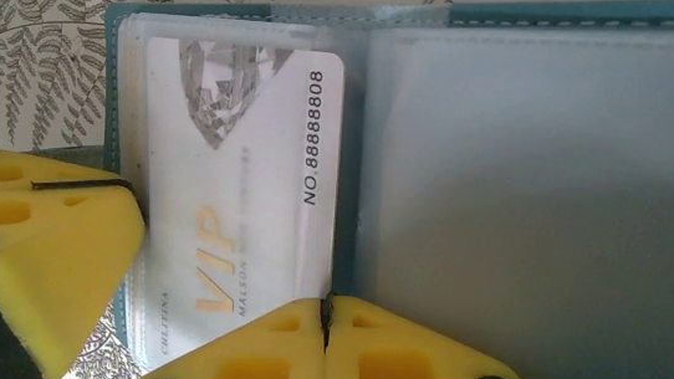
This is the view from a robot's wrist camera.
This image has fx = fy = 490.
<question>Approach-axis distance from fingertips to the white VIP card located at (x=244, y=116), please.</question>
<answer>2.0 centimeters forward.</answer>
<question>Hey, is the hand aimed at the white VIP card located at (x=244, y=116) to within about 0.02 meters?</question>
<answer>No.</answer>
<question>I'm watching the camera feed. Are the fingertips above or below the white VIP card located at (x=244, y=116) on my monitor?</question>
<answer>Below.</answer>
